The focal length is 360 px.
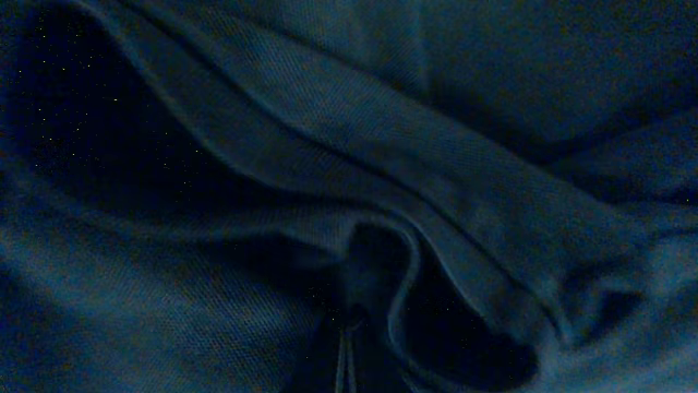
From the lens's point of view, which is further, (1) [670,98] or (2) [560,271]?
(1) [670,98]

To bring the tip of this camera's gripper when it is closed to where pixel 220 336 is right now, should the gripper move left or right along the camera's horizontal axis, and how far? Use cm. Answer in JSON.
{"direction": "left", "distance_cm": 3.1}

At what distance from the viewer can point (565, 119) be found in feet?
0.41

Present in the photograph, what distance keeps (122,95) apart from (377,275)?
0.08 meters

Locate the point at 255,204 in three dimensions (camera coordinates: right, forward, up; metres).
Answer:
(-0.024, 0.092, -0.002)

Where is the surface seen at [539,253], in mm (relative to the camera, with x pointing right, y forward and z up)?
(56, 104, -17)

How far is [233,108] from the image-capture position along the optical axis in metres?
0.09

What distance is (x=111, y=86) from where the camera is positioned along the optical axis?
0.285 feet

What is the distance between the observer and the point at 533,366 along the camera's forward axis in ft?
0.33

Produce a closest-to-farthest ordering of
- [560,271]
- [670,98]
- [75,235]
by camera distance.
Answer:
[75,235] < [560,271] < [670,98]

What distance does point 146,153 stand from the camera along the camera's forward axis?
0.296 ft

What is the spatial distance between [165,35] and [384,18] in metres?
0.06

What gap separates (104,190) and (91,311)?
31mm

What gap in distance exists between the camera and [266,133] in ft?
0.31

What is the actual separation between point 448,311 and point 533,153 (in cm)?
6.3

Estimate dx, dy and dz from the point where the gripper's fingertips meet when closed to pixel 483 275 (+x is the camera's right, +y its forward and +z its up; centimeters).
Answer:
(4.0, 0.7, 1.1)

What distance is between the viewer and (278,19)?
9.2 cm

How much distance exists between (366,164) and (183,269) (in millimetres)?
53

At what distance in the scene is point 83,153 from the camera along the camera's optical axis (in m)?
0.09

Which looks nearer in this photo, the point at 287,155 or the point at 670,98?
the point at 287,155

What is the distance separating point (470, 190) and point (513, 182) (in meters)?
0.01

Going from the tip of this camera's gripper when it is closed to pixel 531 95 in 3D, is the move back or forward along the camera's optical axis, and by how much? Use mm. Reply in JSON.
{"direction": "forward", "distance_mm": 26}

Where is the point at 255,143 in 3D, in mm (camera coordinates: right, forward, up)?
(-24, 92, 14)

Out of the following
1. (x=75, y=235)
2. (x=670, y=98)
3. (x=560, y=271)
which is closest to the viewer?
(x=75, y=235)

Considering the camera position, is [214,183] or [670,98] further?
[670,98]

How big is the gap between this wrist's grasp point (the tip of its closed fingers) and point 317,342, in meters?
0.03

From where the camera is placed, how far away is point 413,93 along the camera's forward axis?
0.355ft
